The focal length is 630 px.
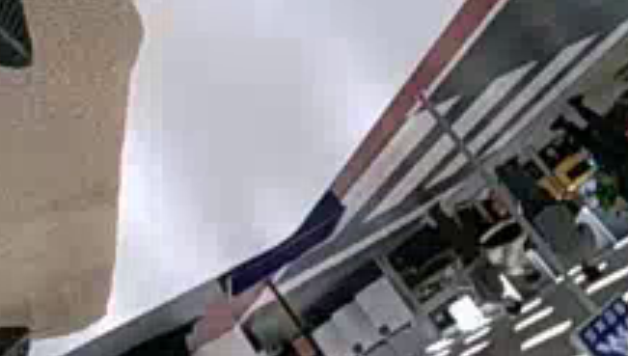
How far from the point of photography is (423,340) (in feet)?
29.985

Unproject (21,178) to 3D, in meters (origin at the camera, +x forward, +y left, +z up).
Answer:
(0.353, 0.171, 0.000)

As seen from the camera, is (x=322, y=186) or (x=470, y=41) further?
(x=470, y=41)

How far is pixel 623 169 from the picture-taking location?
709.9 centimetres

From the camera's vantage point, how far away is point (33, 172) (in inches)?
13.98

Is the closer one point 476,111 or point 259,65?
point 259,65

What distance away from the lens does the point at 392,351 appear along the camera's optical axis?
912.7 cm

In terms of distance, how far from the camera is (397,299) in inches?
353.21

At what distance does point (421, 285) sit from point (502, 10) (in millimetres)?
5991

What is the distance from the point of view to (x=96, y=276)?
532 millimetres

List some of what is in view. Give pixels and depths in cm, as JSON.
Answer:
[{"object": "towel", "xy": [1, 157], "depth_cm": 32.9}]

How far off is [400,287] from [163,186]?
869.8 centimetres

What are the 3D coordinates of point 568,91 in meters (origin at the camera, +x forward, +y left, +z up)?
(6.458, -2.518, 0.859)

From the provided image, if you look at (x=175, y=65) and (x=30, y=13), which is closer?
(x=30, y=13)

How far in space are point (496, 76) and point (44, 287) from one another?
172.83 inches

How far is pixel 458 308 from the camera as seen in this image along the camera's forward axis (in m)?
9.158

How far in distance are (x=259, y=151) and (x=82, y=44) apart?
31.0 cm

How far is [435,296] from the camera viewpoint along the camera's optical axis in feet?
29.146
